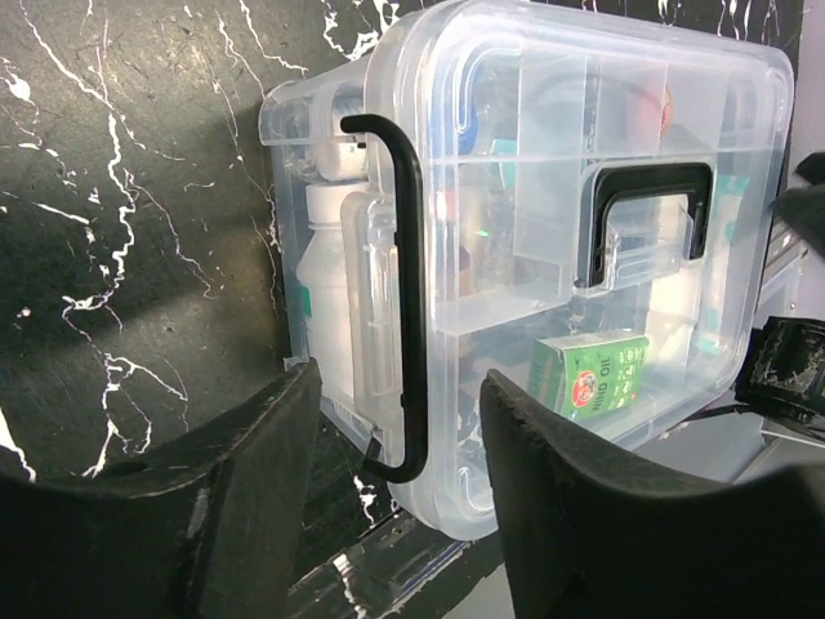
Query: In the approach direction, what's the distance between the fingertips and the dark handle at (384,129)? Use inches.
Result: 1.2 inches.
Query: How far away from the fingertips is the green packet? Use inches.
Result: 3.5 inches.
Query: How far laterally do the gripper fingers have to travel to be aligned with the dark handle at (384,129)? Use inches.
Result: Left by 0.1 inches.
